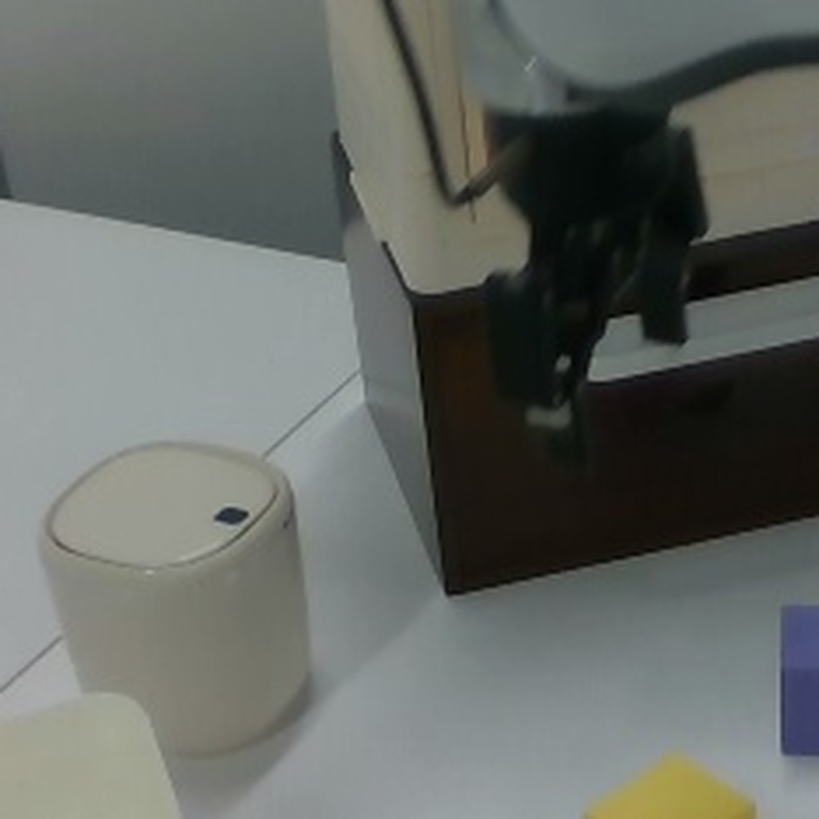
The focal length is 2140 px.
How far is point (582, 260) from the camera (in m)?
0.879
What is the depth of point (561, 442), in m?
0.920
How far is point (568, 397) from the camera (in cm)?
90.4
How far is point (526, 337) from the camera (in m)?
0.866
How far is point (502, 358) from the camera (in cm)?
88.0
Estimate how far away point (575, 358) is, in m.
0.892
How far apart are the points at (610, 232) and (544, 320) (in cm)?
5.9
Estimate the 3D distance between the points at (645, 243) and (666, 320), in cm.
6.5
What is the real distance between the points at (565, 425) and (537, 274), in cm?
7.7
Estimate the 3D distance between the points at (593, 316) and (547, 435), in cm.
6.1
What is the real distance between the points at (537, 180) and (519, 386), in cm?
8.8
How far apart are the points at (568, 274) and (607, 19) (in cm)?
21.6
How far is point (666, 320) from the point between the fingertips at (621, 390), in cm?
4.4
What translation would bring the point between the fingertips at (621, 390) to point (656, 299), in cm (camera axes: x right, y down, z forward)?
1.7, -4.2, 1.5
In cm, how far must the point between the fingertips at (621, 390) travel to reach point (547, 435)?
5.7
